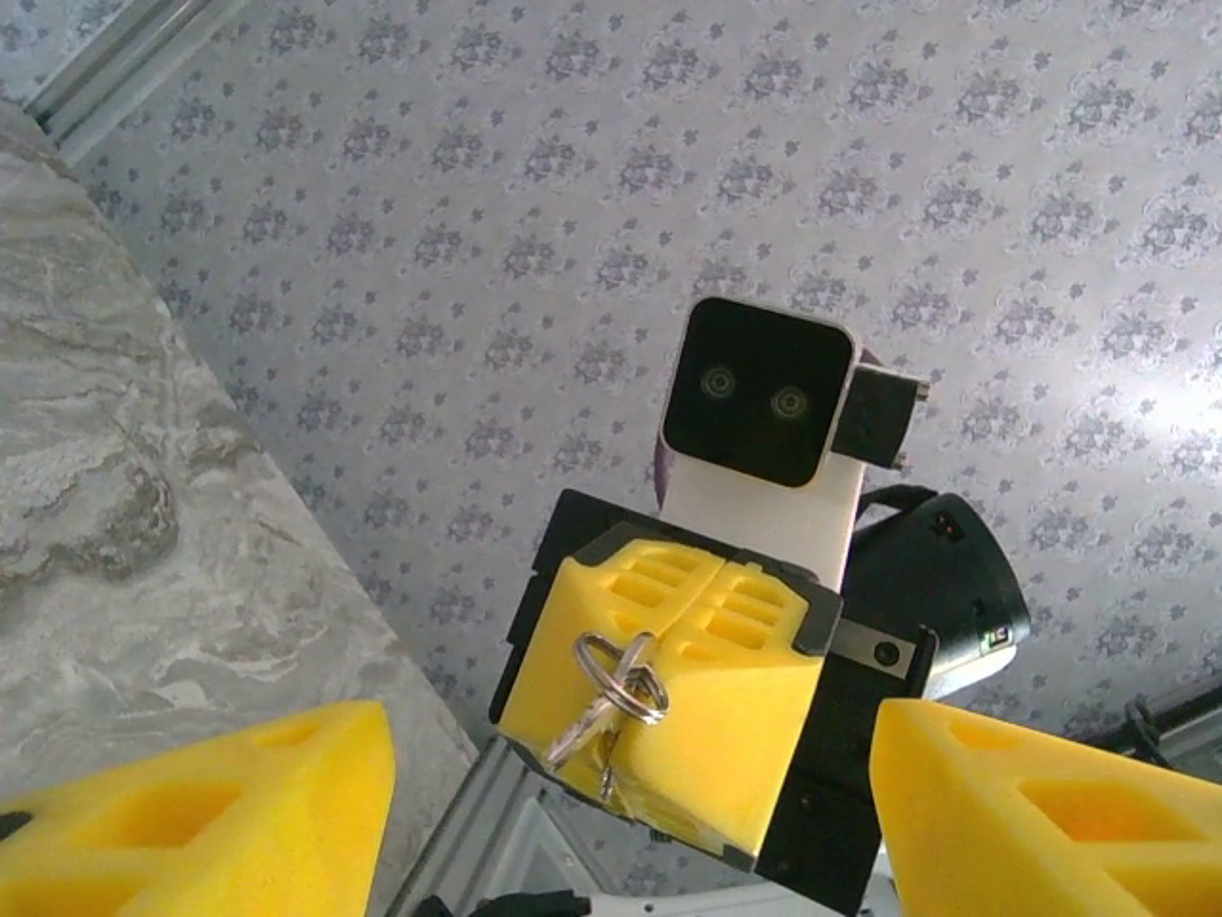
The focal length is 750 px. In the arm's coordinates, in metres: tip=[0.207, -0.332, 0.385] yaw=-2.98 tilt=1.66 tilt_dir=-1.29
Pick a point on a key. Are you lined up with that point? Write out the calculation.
Key: at (589, 726)
Spot straight below the gripper: below the image
Gap right in the image ≈ 0.002 m
Gap up in the image ≈ 0.013 m
Image right, in the arm's axes = (cos(yaw), sin(yaw)) = (cos(-2.98), sin(-2.98)) = (-0.987, -0.161)
Image up, in the arm's axes = (-sin(yaw), cos(yaw)) = (0.161, -0.987)
Move = gap right * image right + gap up * image up = 0.002 * (-0.987, -0.161) + 0.013 * (0.161, -0.987) = (0.000, -0.013) m
Goal = tip + move = (0.207, -0.332) + (0.000, -0.013) = (0.207, -0.345) m
Distance to move = sqrt(0.000^2 + (-0.013)^2) = 0.013 m
Lined up (within 0.02 m)? 0.013 < 0.02, so yes
